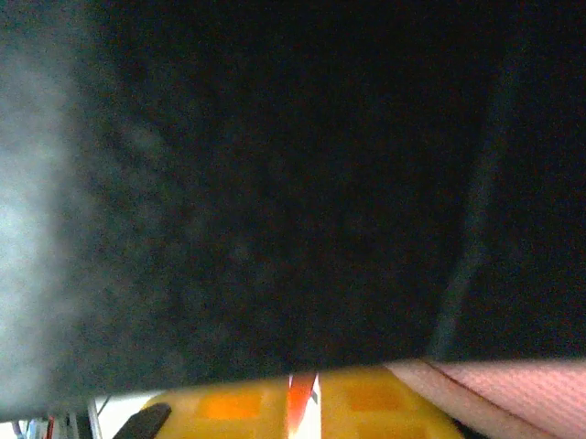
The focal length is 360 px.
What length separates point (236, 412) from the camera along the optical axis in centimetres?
6.4

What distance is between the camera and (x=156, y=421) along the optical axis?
57mm

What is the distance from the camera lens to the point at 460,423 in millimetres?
56

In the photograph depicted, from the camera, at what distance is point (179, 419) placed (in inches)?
2.29

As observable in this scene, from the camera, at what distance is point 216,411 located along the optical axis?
6.4 cm

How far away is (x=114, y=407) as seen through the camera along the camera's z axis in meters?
0.297

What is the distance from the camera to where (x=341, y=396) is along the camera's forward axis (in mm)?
65

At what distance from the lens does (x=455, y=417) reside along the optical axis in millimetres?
57

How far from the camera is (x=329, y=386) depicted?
0.225ft
